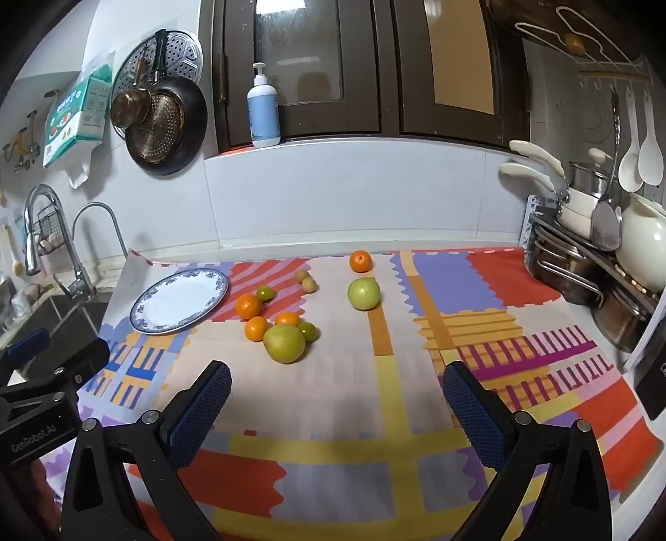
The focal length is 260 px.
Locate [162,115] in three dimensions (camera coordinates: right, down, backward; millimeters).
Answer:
(-343, -336, -332)

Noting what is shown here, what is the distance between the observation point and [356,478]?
0.183m

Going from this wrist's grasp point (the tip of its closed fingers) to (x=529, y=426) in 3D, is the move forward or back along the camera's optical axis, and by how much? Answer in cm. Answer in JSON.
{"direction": "back", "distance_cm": 7.5}

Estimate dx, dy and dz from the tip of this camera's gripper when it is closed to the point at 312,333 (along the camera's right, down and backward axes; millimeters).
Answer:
(-33, 25, -205)

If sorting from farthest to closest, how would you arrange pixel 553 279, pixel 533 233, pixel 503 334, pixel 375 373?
1. pixel 533 233
2. pixel 553 279
3. pixel 503 334
4. pixel 375 373

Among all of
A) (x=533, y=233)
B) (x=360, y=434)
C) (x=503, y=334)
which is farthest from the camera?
(x=533, y=233)

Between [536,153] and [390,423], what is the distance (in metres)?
0.529

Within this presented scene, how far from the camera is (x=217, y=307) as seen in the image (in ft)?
1.373

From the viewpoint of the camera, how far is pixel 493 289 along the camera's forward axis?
42.0cm

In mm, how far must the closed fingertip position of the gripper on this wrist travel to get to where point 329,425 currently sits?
149

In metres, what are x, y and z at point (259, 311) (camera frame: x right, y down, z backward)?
(-0.119, 0.039, -0.383)

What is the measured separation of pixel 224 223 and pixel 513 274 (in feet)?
2.087

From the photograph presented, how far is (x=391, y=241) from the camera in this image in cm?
52.0

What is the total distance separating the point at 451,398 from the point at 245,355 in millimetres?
290

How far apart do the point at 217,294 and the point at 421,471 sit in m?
0.422

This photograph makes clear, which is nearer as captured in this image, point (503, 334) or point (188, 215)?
point (503, 334)

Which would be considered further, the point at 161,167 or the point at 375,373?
the point at 161,167

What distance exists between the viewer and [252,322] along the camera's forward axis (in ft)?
1.114

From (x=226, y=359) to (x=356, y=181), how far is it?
38.9 centimetres

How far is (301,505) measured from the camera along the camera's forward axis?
0.161 metres

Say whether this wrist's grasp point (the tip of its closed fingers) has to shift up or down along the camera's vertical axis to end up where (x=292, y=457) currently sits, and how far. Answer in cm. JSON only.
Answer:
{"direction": "down", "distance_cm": 12.7}

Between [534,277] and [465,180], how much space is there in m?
0.259

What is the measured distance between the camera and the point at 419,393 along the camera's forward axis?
10.26 inches

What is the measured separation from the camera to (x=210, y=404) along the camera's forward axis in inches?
3.26

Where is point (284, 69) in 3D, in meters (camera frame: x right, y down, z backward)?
(-0.115, -0.473, -0.401)

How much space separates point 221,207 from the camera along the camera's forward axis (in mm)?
493

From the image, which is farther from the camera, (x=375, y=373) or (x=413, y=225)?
(x=413, y=225)
